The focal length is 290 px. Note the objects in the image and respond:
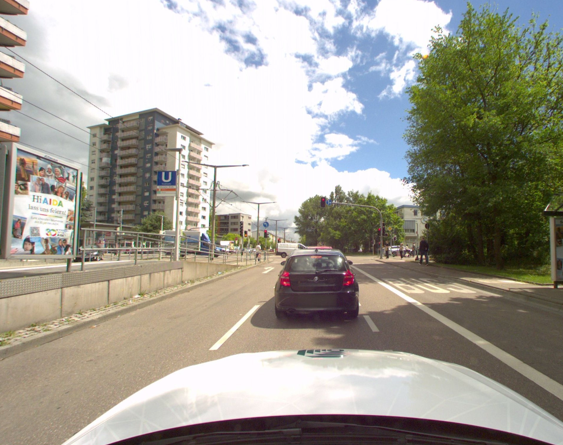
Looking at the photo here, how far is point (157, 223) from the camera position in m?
65.3

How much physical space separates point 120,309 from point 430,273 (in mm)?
12571

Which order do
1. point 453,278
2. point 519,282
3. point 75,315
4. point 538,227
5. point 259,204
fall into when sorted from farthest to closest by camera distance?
point 259,204, point 538,227, point 453,278, point 519,282, point 75,315

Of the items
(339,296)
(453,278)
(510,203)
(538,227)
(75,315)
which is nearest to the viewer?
(339,296)

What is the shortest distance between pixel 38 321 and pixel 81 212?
7.24 ft

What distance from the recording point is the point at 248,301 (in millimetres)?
7625

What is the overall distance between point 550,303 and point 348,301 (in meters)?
5.16

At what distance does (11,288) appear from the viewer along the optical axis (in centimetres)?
505

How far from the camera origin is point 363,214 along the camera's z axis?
59.1 meters

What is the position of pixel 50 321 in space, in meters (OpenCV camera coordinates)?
(-4.15, 1.80, 5.73)

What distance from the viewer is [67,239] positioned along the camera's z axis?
20.5 ft

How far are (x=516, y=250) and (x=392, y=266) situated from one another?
7852 mm

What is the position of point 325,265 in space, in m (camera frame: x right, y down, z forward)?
(0.96, 0.91, 5.94)

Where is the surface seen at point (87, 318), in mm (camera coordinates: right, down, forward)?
(-3693, 1843, 5970)

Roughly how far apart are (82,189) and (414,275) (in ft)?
41.9

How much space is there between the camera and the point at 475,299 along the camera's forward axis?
22.7 ft

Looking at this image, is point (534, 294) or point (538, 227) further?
point (538, 227)

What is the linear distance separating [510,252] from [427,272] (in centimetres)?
950

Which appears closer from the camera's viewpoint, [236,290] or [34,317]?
[34,317]

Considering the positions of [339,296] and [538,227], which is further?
[538,227]

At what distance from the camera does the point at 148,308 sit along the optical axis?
723 cm

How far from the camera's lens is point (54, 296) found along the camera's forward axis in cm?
581

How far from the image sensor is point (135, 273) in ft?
26.6
